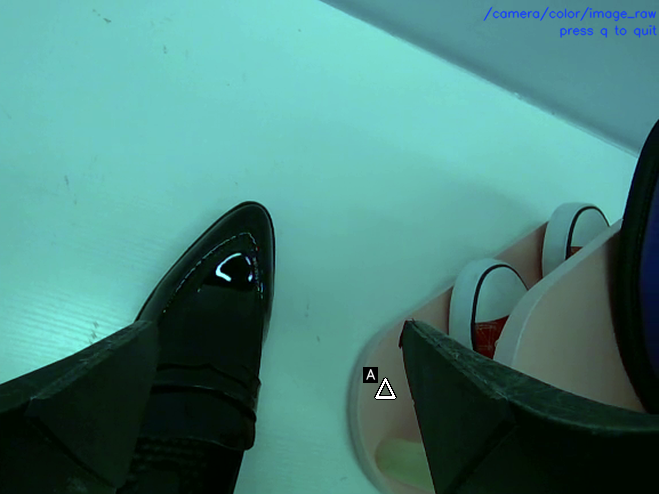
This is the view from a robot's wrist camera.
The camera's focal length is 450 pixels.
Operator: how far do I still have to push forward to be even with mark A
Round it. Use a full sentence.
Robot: To be level with mark A, the gripper must still advance 3 inches.
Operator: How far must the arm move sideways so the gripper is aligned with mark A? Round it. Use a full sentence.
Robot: Relative to the jaws, the side-to-side position of mark A is 3 inches right.
